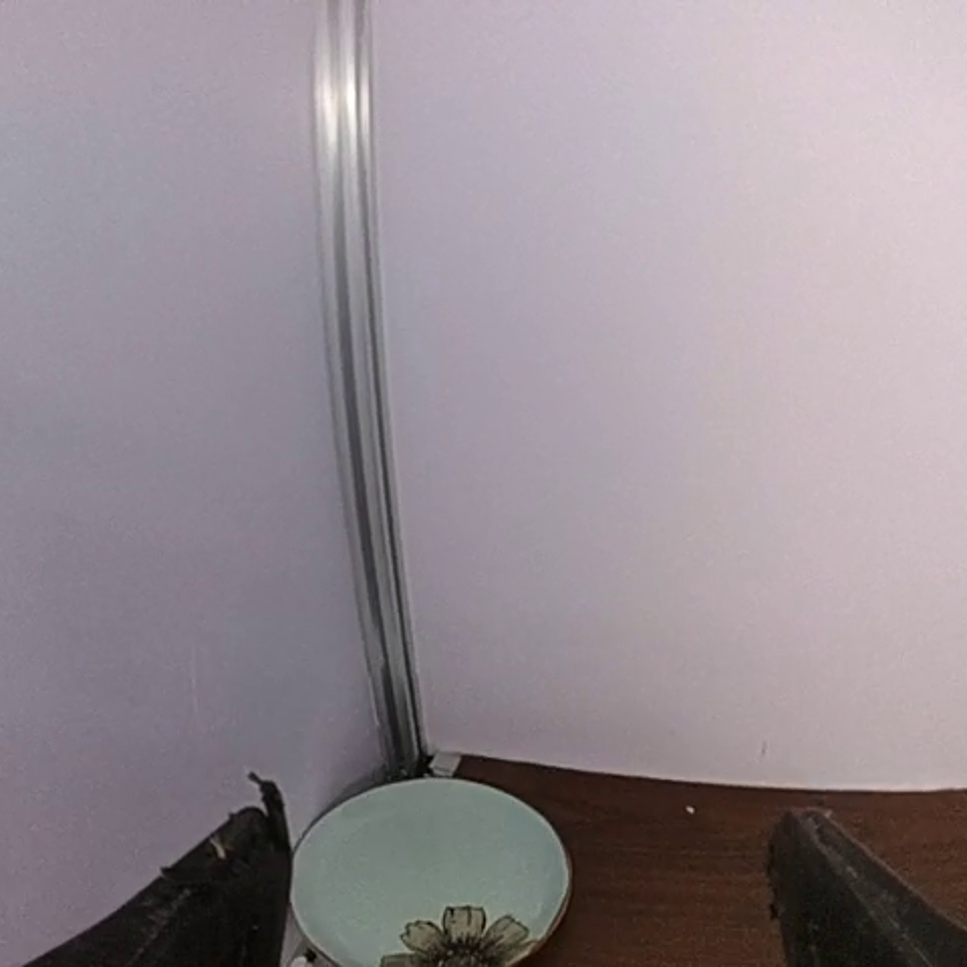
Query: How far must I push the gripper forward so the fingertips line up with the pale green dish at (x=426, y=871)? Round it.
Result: The pale green dish at (x=426, y=871): 0.22 meters.
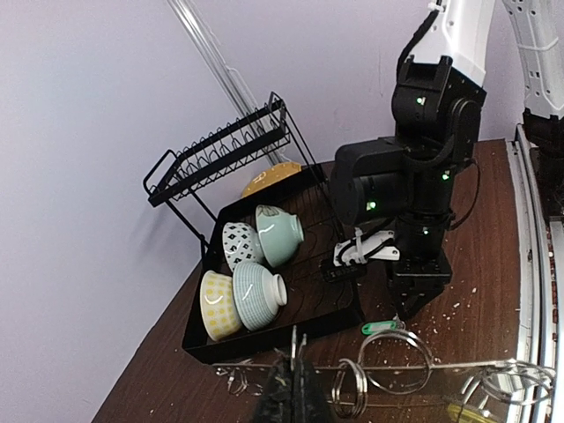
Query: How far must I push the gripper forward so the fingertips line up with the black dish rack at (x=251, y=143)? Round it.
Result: The black dish rack at (x=251, y=143): 0.36 meters.
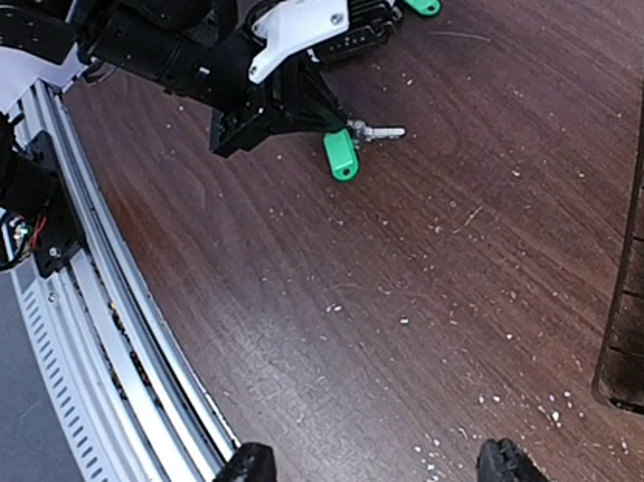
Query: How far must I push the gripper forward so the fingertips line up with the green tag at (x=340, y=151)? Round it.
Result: The green tag at (x=340, y=151): 0.33 meters.
